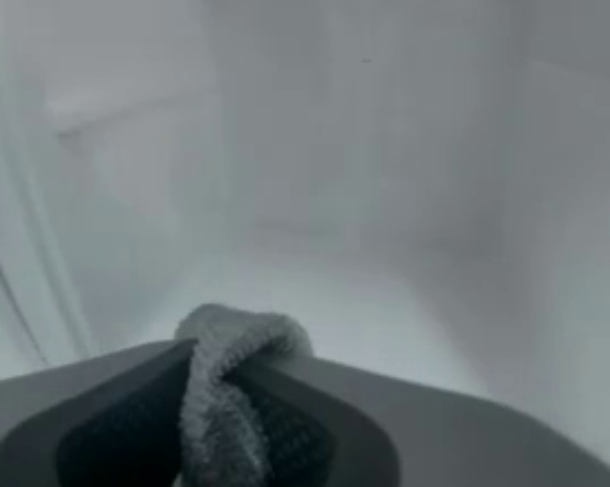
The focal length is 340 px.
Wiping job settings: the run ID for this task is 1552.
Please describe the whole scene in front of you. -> The view is mostly a pale, smooth, whitish space with what look like walls rising around a bright floor area. At the bottom, a grey and black gripper holds a fuzzy grey cloth. The picture is rather blurry and has little colour.
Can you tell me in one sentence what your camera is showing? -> A grey, fuzzy cloth is held in the dark gripper in front of a pale, mostly empty white surface with walls around it.
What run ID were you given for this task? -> 1552
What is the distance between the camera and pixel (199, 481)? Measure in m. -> 0.085
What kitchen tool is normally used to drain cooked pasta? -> A colander
